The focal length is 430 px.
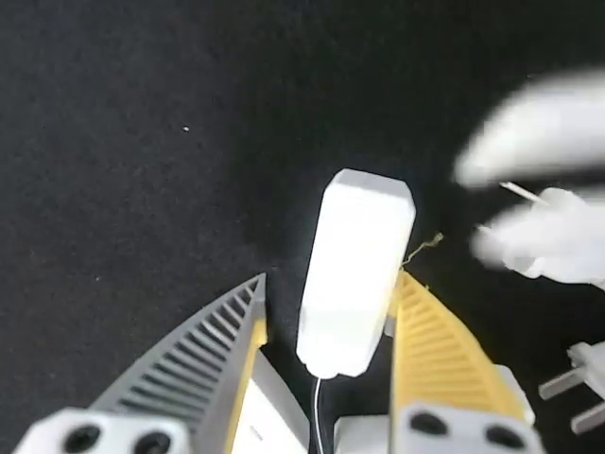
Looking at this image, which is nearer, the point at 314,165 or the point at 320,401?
the point at 314,165

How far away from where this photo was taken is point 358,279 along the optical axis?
0.344 ft

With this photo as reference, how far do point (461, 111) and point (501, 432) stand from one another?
74 millimetres

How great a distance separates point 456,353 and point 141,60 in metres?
0.105

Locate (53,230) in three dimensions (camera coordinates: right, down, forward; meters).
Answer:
(-0.073, 0.003, 0.131)

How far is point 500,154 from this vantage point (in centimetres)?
11.2

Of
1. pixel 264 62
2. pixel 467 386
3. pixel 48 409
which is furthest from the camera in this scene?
pixel 48 409

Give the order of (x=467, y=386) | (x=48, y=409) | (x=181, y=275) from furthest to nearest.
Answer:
(x=48, y=409) → (x=181, y=275) → (x=467, y=386)

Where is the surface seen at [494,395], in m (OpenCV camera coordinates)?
(0.039, 0.033, 0.082)

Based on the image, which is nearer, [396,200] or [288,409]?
[396,200]

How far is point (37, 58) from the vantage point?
116 mm

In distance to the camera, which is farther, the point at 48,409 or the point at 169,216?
the point at 48,409

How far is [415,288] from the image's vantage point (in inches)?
4.54

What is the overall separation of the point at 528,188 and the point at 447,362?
0.176 ft

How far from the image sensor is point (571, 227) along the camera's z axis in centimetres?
11.1

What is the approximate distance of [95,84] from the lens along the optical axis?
0.116 m

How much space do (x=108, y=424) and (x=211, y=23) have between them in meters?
0.092

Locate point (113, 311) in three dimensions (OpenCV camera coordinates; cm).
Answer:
(-5.7, 2.9, 13.8)

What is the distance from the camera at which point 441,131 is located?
4.41 inches

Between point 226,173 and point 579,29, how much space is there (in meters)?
0.094

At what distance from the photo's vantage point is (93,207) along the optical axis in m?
0.127

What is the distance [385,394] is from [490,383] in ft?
0.199

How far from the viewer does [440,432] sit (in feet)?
0.239
